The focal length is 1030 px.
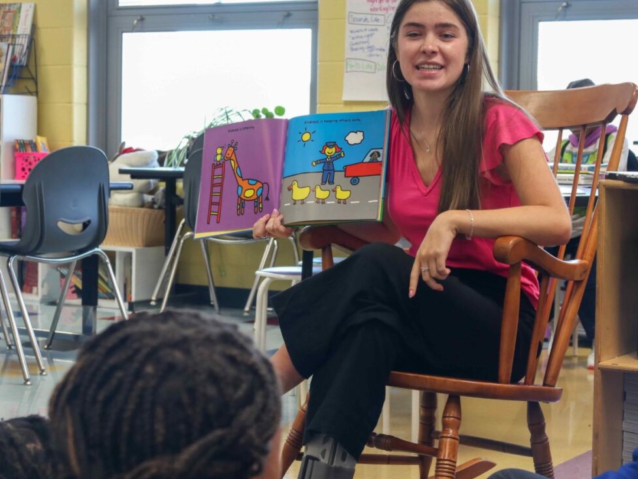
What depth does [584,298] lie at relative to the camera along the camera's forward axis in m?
3.82

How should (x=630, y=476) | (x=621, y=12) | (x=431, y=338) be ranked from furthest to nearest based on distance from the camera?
1. (x=621, y=12)
2. (x=431, y=338)
3. (x=630, y=476)

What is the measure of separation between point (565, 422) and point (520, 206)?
143cm

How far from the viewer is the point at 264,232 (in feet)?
6.21

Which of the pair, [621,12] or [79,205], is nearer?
[79,205]

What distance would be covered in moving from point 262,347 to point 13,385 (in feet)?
3.08

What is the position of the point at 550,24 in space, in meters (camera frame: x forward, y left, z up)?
(4.95, -1.13, 1.05)

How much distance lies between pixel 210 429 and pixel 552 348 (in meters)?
1.30

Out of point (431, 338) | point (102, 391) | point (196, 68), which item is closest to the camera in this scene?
point (102, 391)

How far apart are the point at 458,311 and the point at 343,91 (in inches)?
141

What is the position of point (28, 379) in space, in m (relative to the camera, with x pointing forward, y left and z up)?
(3.39, 0.94, -0.45)

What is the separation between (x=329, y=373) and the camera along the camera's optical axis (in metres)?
1.61

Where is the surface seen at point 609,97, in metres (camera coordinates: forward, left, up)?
(1.92, -0.55, 0.27)

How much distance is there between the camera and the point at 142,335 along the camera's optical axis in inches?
27.4

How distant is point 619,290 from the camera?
1825 mm

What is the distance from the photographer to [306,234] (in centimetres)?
197

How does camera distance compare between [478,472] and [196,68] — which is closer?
[478,472]

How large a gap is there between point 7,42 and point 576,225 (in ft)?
12.0

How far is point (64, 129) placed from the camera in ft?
19.7

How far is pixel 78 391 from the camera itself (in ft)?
2.28

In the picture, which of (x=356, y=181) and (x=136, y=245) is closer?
(x=356, y=181)

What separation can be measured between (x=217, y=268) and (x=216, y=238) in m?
0.37

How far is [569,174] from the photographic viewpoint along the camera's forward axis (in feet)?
11.6
